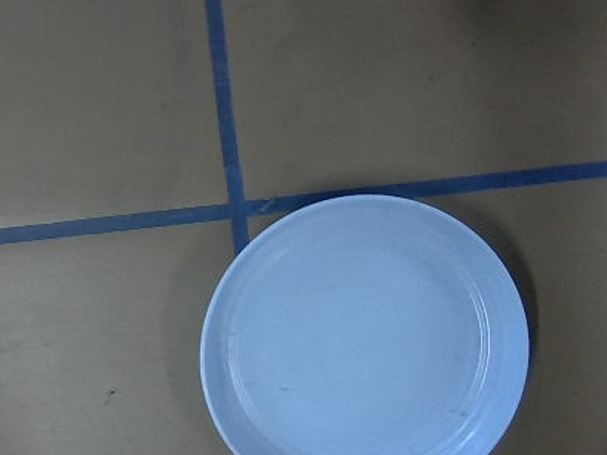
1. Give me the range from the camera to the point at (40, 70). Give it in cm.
41.3
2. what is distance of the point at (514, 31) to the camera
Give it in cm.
42.9
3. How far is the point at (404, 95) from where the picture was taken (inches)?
16.9
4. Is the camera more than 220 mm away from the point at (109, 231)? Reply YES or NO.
YES
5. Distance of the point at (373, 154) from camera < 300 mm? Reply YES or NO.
NO
